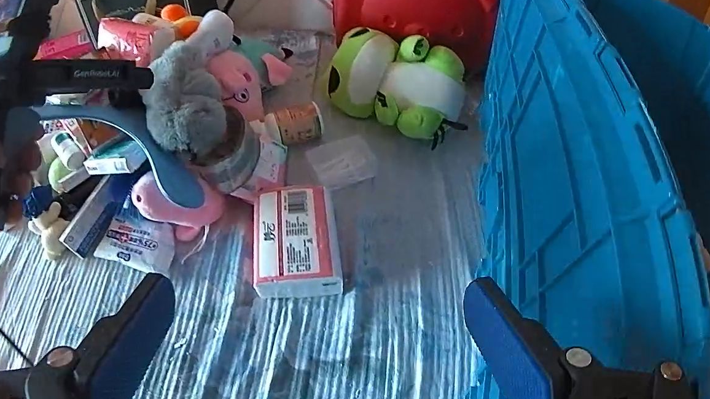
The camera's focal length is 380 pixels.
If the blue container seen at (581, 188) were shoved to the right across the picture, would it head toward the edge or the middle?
the edge

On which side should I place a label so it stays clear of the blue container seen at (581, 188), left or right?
left

